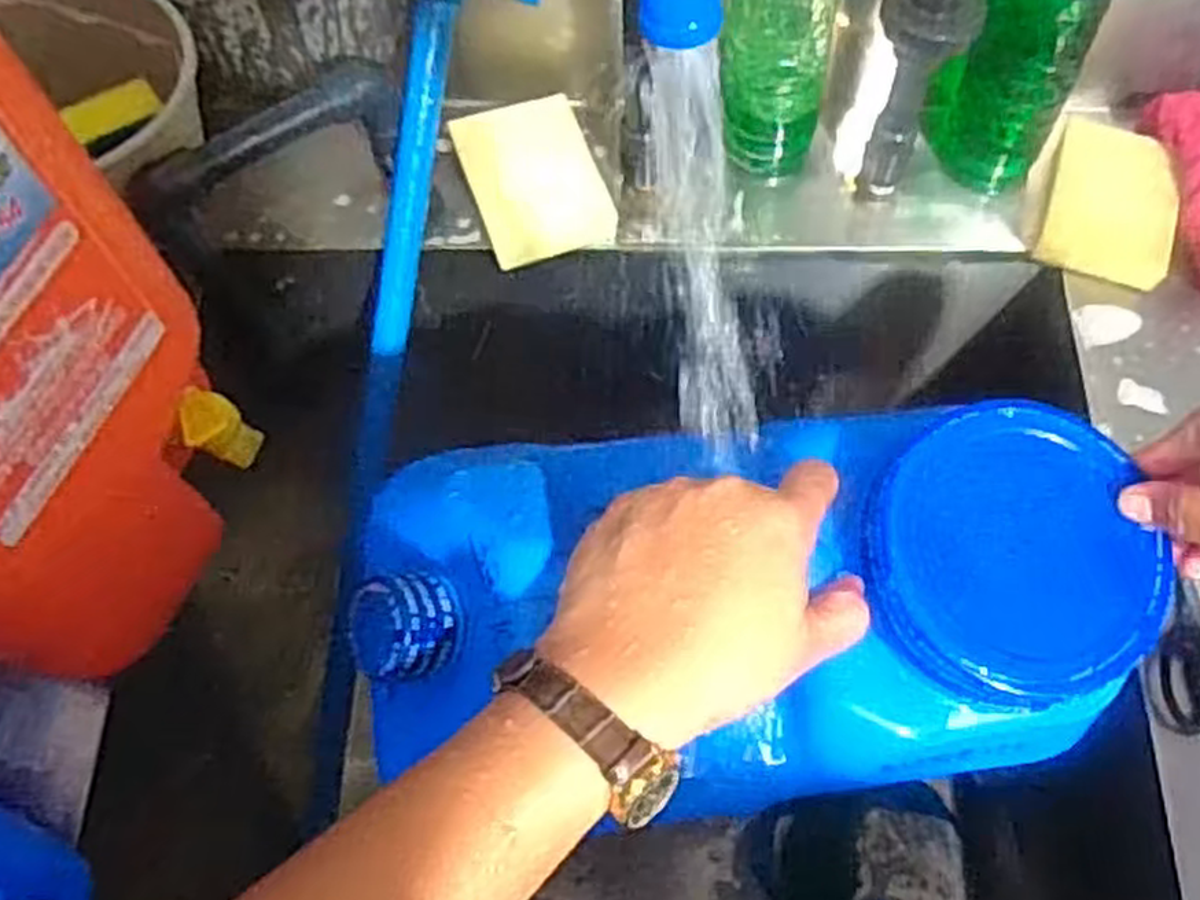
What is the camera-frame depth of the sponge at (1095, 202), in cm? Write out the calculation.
Opposite edges: (1103, 121), (1103, 281)
Real size across the line of sight: about 10.3 cm
Size in pixels = 281 - 121 = 160 px
Focal length: about 1000 px
Depth = focal length * real size / size in pixels = 1000 * 10.3 / 160 = 64.4 cm
